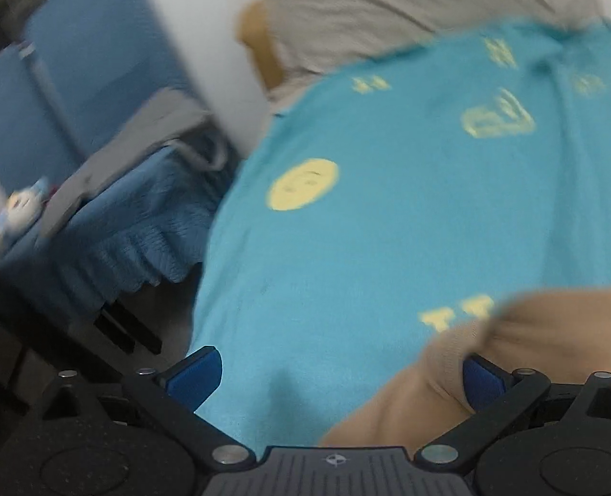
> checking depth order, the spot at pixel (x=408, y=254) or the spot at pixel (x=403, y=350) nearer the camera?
spot at pixel (x=403, y=350)
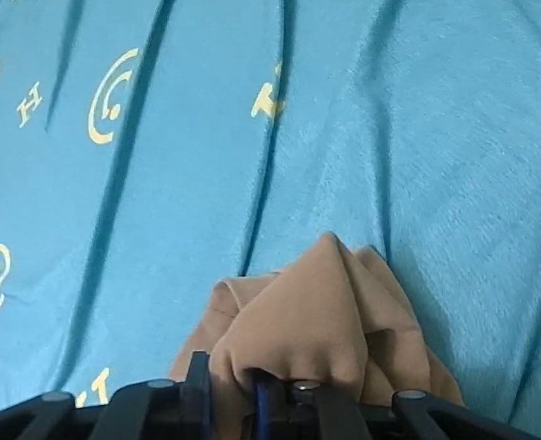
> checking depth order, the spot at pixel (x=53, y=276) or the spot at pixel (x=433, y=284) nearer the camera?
spot at pixel (x=433, y=284)
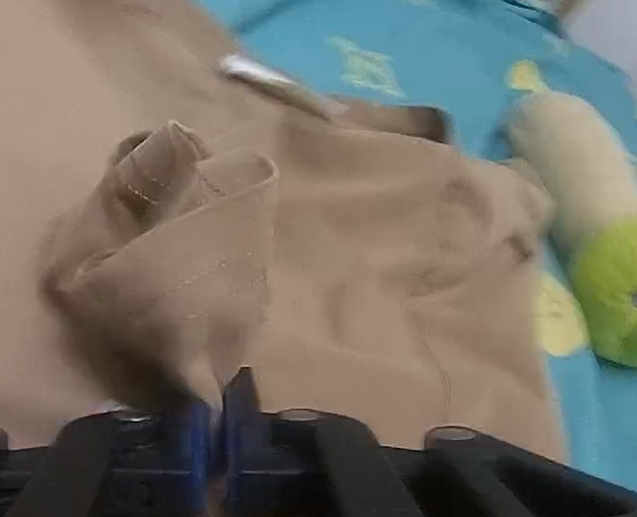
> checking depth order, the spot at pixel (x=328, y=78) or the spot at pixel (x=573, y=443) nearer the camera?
spot at pixel (x=573, y=443)
